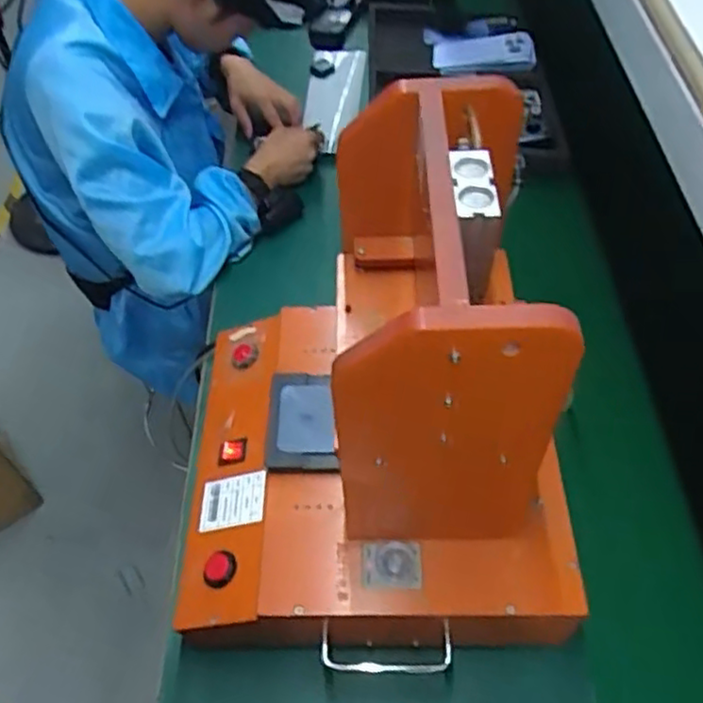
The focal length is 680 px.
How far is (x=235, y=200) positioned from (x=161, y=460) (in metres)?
0.887

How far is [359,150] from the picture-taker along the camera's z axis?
545 millimetres

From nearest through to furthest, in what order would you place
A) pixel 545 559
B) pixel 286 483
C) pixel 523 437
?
1. pixel 523 437
2. pixel 545 559
3. pixel 286 483

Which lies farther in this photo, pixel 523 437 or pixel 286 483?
pixel 286 483

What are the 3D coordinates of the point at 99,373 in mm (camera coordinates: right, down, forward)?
(-688, 59, 1840)

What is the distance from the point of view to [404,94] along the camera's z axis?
1.601 feet

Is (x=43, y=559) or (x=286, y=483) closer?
(x=286, y=483)

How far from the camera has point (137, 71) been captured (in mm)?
869

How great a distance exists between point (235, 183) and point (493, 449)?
0.602 metres

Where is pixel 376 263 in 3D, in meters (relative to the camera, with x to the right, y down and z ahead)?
(0.022, -0.077, 0.595)

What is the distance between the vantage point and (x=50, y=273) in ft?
6.657

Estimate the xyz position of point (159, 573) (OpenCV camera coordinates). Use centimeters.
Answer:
(-42.1, 48.8, 147.8)

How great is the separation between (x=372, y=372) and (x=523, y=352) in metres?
0.086

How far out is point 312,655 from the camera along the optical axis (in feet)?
2.043

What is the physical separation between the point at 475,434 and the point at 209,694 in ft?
1.234

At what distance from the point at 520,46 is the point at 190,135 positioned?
0.577 meters

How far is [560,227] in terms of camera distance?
1.014m

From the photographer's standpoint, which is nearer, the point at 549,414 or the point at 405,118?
the point at 549,414

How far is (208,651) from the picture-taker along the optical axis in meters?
0.618

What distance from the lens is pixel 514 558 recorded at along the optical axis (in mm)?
562

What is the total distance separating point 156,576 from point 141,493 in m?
0.203

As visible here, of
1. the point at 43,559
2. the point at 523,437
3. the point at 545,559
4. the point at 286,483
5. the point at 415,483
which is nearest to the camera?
the point at 523,437

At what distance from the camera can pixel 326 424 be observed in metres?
0.649
